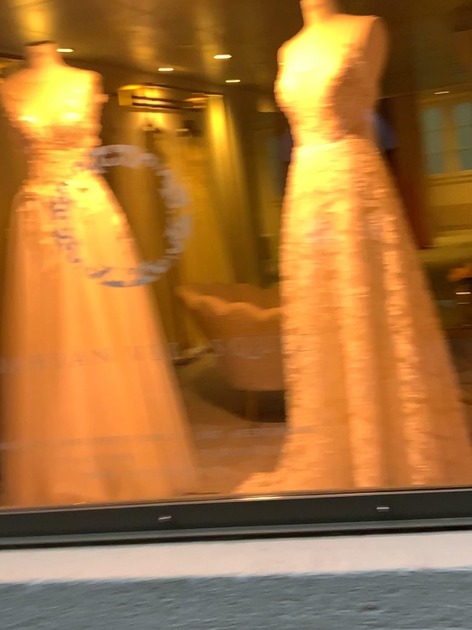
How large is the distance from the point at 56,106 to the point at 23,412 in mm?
1090

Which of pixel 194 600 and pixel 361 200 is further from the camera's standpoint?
pixel 361 200

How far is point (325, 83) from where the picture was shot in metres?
2.23

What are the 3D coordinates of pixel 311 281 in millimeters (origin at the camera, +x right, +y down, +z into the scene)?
(252, -112, 2389)

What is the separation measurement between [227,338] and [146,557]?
6.22ft

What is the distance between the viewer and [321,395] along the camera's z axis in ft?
7.92

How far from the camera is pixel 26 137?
2475 mm

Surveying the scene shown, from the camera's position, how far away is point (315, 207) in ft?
7.72

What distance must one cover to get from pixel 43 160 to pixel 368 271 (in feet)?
3.88

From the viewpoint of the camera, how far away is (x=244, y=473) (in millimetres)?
2641

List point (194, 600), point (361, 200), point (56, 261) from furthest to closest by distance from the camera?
point (56, 261)
point (361, 200)
point (194, 600)

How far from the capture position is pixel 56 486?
2468 millimetres

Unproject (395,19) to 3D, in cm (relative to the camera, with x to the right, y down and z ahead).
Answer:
(99, -182, 434)

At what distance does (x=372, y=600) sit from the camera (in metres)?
1.58

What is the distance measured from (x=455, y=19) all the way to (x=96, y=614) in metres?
3.96

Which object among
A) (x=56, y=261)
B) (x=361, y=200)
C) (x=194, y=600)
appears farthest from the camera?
(x=56, y=261)

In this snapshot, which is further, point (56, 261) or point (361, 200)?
point (56, 261)

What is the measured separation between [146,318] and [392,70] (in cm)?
270

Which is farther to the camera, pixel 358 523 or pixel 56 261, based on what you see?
pixel 56 261

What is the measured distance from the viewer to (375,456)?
7.76 feet

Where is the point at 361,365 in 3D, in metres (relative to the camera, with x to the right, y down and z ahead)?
(0.41, 0.16, 2.35)

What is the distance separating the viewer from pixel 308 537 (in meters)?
1.69

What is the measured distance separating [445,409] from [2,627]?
144cm
